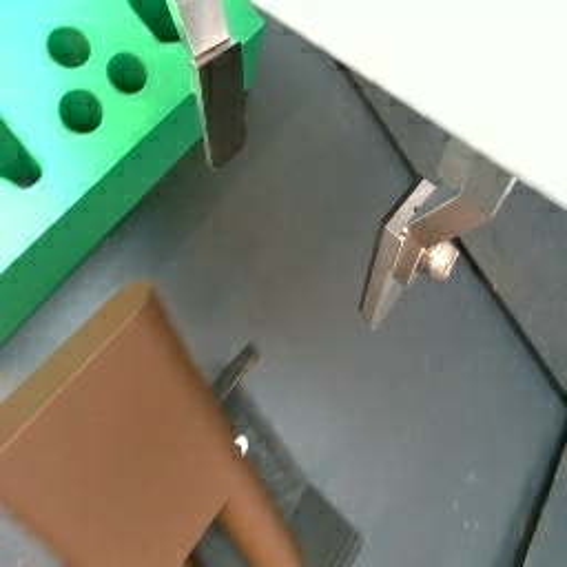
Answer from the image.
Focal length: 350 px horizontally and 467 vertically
Question: Depth check: which is nearer the camera, pixel 479,233 or pixel 273,273?
Answer: Pixel 273,273.

Question: Determine whether pixel 510,335 is positioned farther from the camera than pixel 300,415.
Answer: Yes.

Question: What's the z-distance of pixel 306,235 from the camera?
Answer: Roughly 26.6 centimeters.

Question: What's the distance to pixel 339,353 from the camera position?
Answer: Roughly 25.3 centimeters.

Question: Let me know the depth of pixel 357,231.
Answer: Roughly 28.1 centimeters.

